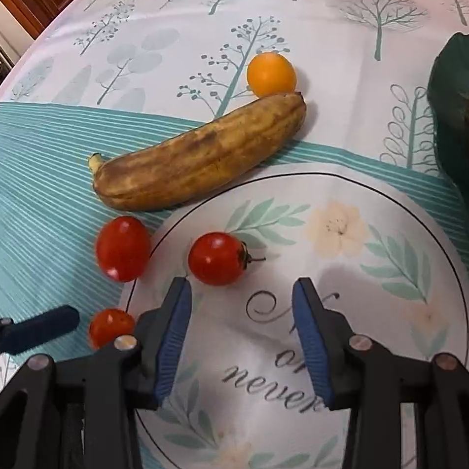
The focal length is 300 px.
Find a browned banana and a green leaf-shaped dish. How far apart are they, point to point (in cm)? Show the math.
Browned banana: at (201, 153), depth ~ 15.3 cm
Green leaf-shaped dish: at (461, 64), depth ~ 14.8 cm
Difference across the image ~ 18.5 cm
Depth difference = 15.3 - 14.8 = 0.5 cm
Total distance = sqrt(difference across the image**2 + depth difference**2) = sqrt(18.5**2 + 0.5**2) = 18.5 cm
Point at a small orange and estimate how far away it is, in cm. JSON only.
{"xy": [270, 75], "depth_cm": 17.2}
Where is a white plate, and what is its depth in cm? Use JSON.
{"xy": [364, 311], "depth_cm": 13.4}
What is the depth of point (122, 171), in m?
0.161
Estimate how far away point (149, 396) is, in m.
0.062
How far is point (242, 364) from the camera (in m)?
0.138
